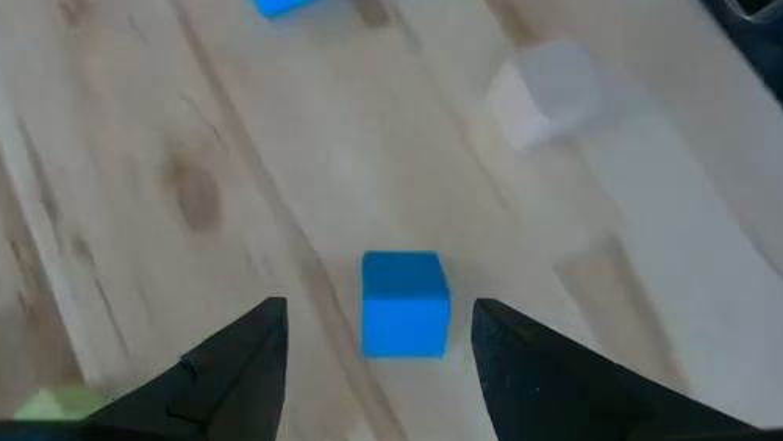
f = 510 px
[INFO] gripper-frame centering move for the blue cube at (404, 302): right 1 centimetre, then down 3 centimetres
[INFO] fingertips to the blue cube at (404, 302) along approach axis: 6 centimetres
